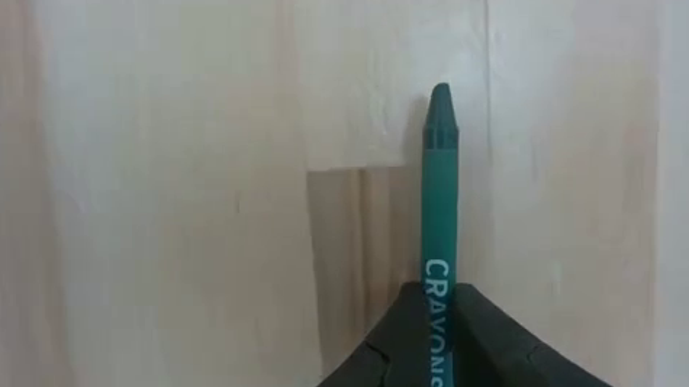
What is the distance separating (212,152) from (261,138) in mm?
11

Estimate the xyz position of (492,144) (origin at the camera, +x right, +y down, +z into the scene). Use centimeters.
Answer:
(3.5, -1.2, 11.0)

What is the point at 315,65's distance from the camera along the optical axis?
107 mm

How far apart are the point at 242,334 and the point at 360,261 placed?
32 millimetres

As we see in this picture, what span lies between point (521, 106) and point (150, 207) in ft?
0.289

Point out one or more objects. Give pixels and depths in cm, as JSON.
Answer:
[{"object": "printed label", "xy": [440, 284], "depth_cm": 10.1}]

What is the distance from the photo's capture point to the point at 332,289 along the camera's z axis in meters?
0.111

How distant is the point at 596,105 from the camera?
0.362ft

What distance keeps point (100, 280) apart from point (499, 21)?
10.8cm

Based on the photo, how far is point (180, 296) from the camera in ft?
0.359

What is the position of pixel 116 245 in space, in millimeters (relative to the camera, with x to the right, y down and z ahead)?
(-50, 12, 108)

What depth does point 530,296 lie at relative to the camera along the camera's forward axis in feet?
0.370

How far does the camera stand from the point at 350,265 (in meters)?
0.110

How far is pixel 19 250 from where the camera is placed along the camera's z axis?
107 millimetres

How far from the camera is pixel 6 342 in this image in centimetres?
10.9
